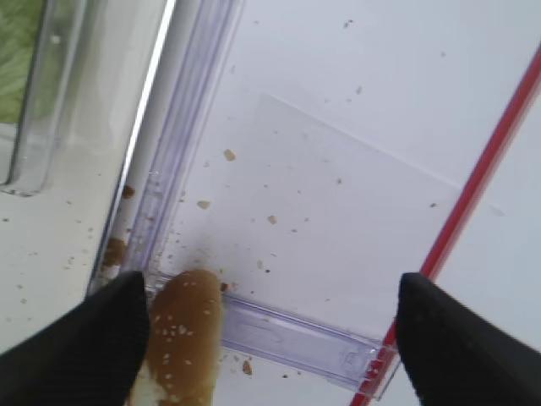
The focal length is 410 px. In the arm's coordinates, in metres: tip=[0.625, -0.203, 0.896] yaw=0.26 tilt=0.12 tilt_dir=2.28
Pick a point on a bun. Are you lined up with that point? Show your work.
Bun: pixel (179, 370)
Spot straight below the gripper: (281, 190)
Gap right in the image ~ -0.042 m
Gap up in the image ~ -0.059 m
Image right, in the arm's axes = (cos(yaw), sin(yaw)) = (cos(0.26), sin(0.26)) = (0.966, 0.257)
Image up, in the arm's axes = (-sin(yaw), cos(yaw)) = (-0.257, 0.966)
Move = gap right * image right + gap up * image up = -0.042 * (0.966, 0.257) + (-0.059) * (-0.257, 0.966) = (-0.025, -0.068) m
Target = tip + move = (0.625, -0.203) + (-0.025, -0.068) = (0.600, -0.271) m
Length of the move = sqrt((-0.025)**2 + (-0.068)**2) = 0.072 m
Lined up (within 0.02 m)? 0.072 >= 0.02, so no
